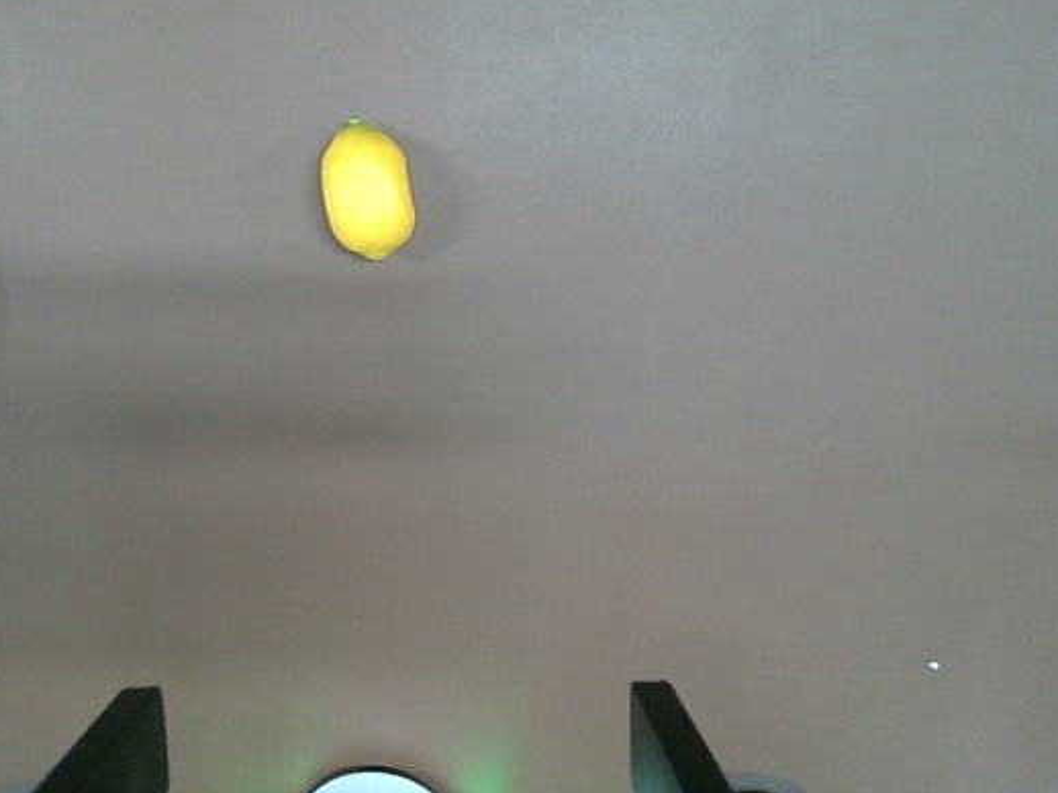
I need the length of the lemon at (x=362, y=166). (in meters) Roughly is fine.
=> Estimated 0.09 meters.
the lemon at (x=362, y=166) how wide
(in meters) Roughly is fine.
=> About 0.06 meters.
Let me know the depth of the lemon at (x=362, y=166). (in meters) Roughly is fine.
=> 0.50 meters, roughly.
